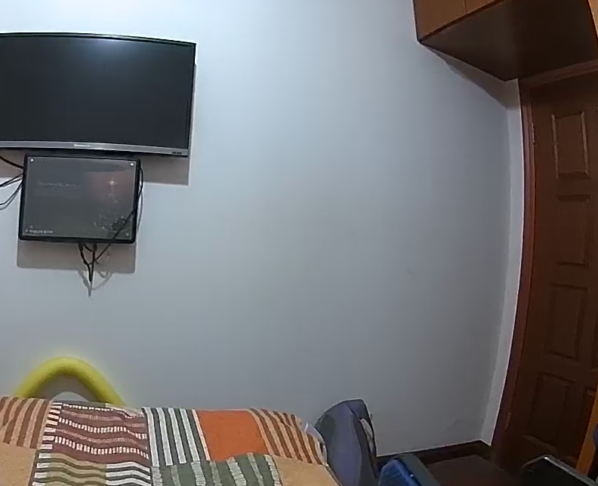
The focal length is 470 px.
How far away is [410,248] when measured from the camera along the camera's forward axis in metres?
2.041

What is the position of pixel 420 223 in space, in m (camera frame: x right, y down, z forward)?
(0.552, -0.099, 2.065)

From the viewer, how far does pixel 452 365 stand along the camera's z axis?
2.175 metres

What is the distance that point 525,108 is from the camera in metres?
2.258

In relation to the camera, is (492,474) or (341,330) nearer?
(341,330)

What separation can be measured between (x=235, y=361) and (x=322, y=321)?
38.9 cm

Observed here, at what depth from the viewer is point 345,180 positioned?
1.898 meters

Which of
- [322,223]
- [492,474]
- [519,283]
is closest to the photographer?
[322,223]

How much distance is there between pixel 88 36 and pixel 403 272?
5.157 ft

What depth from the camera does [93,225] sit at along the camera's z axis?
140.9 cm

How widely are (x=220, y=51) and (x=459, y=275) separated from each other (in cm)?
145.7

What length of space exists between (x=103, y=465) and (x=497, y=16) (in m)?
2.079

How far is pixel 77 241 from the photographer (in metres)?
1.394

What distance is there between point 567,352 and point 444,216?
2.876 ft

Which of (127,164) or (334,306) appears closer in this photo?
(127,164)

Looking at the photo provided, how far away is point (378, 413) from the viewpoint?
1.985 metres

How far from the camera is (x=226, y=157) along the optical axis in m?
1.688

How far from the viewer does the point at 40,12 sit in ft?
4.594

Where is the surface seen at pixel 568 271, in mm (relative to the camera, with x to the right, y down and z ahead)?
(1321, 70, 1978)

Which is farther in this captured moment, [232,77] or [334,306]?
[334,306]

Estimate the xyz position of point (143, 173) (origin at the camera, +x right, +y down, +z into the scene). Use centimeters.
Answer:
(-53.2, -25.4, 155.9)

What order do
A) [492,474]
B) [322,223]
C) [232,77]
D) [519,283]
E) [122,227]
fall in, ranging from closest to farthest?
[122,227]
[232,77]
[322,223]
[492,474]
[519,283]

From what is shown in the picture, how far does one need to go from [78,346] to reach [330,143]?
1245 millimetres
